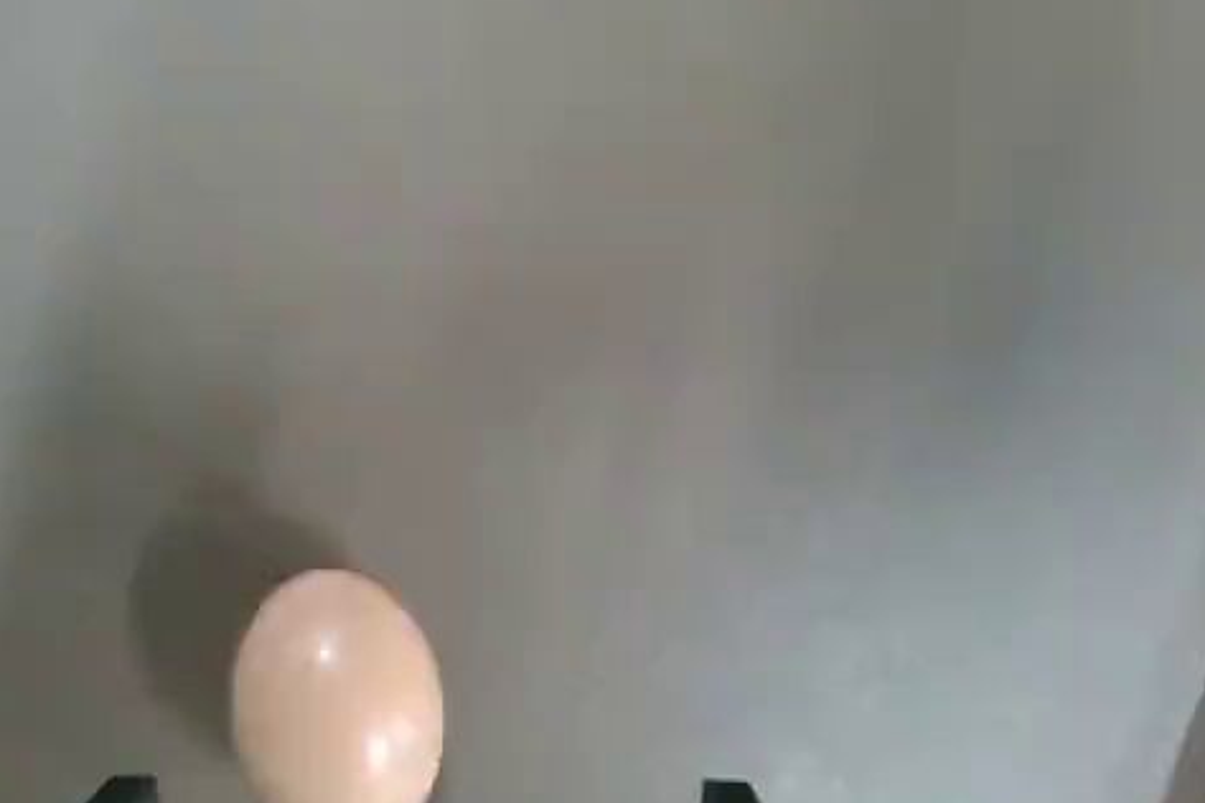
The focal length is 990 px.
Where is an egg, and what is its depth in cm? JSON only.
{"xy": [339, 695], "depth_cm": 17.1}
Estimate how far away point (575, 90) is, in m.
0.212
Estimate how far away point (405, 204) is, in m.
0.208
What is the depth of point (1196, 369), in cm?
24.6
